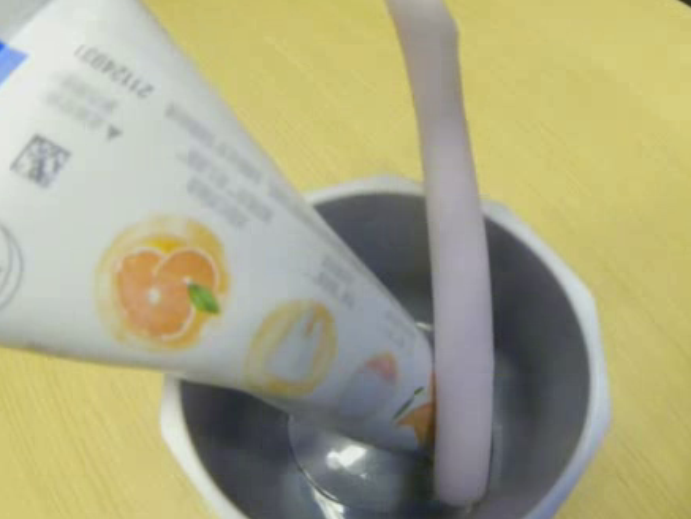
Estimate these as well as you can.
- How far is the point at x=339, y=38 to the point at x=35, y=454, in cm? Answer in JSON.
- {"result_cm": 35.9}
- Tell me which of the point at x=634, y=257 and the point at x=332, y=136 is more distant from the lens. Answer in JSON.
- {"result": "point at x=332, y=136"}
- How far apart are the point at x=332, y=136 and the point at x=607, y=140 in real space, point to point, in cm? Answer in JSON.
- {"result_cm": 16.7}
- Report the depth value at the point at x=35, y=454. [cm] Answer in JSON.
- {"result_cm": 19.5}
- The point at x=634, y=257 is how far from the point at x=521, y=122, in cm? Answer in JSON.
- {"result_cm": 11.8}
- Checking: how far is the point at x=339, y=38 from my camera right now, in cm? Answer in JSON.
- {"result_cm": 34.4}
